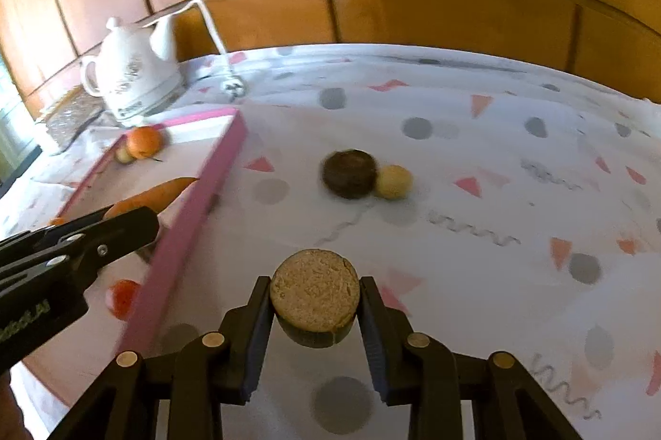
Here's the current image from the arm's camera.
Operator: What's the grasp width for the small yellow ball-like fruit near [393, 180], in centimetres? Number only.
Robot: 2.6
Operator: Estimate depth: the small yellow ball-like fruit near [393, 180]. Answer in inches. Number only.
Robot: 8.0
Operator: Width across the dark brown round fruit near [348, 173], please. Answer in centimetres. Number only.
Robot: 4.0
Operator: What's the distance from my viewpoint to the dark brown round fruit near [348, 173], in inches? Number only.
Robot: 8.3
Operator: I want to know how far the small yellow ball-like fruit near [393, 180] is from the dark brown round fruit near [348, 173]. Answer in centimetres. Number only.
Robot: 3.3
